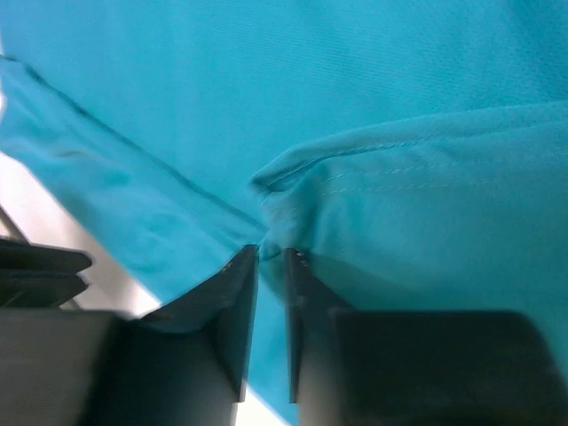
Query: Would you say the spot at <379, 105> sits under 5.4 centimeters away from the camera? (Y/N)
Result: N.
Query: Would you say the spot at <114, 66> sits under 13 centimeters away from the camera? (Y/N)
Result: N.
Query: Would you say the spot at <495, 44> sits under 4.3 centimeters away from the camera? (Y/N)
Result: N.
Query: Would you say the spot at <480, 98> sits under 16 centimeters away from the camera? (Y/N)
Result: Y.
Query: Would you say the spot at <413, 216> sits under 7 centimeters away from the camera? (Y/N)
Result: N.
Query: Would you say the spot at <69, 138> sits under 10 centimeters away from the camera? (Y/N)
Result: N.
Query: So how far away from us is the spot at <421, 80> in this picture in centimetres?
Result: Estimated at 11.3 centimeters.
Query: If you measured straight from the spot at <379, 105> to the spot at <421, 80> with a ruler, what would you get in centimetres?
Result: Approximately 1.6 centimeters.
